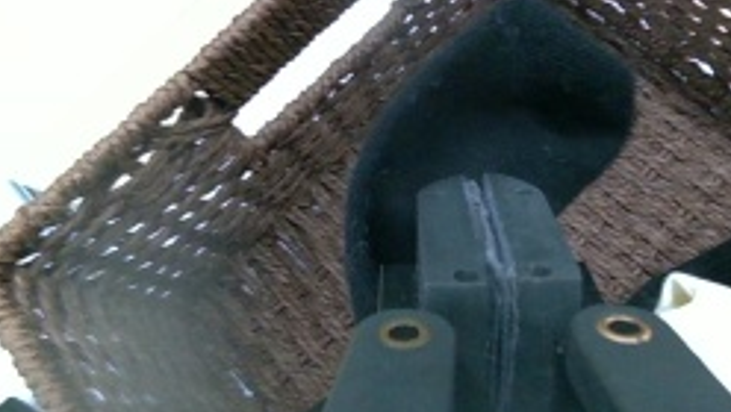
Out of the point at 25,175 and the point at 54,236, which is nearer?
the point at 54,236

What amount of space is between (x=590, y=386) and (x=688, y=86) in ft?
0.873

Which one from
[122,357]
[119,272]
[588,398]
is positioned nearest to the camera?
[588,398]

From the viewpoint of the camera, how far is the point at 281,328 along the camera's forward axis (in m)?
0.290

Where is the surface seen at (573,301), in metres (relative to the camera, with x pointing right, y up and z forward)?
(0.026, -0.012, 0.078)

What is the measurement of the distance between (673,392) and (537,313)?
0.021 m

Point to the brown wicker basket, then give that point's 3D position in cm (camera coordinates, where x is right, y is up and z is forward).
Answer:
(281, 60), at (-2.9, 5.1, 22.4)

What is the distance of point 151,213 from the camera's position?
9.21 inches

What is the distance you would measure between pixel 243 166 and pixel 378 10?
0.315 feet

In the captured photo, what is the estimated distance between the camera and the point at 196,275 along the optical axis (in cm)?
28.5

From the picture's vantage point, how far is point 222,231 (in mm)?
273

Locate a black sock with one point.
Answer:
(487,89)

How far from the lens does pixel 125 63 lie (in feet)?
1.185

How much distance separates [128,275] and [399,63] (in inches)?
5.53

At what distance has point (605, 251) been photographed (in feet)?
0.888

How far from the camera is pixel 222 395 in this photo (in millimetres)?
270

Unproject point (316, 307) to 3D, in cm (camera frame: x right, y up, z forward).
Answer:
(-2.1, -4.5, 29.0)

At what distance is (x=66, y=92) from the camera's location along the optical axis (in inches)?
14.32

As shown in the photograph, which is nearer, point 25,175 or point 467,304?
point 467,304
